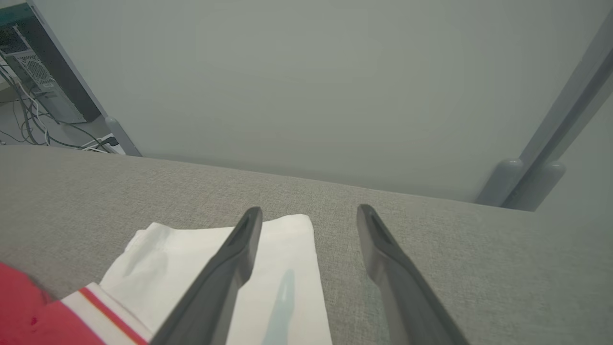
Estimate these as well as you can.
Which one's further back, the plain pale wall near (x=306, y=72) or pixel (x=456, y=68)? The plain pale wall near (x=306, y=72).
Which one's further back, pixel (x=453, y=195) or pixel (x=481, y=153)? Pixel (x=453, y=195).
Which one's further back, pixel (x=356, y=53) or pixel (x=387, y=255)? Pixel (x=356, y=53).
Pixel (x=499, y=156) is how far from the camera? About 37.9 centimetres.
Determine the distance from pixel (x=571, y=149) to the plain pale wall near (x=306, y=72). About 41.8 centimetres.
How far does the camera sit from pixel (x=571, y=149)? About 33.7 centimetres.
